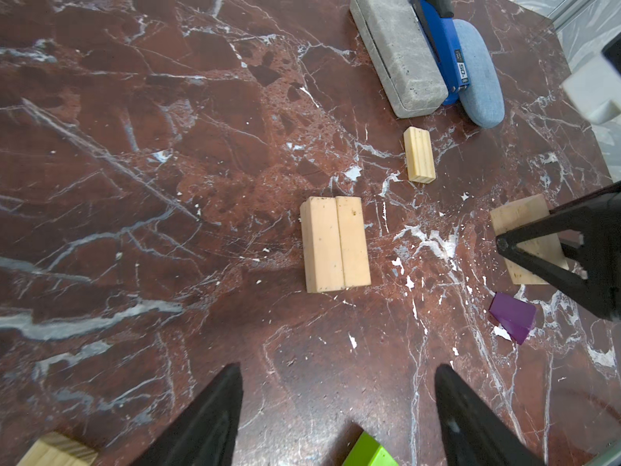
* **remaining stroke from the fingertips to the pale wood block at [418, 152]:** 25.0 centimeters
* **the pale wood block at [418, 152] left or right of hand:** Right
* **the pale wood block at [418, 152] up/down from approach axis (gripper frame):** Up: 2.8 centimeters
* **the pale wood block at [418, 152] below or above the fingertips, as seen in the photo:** Above
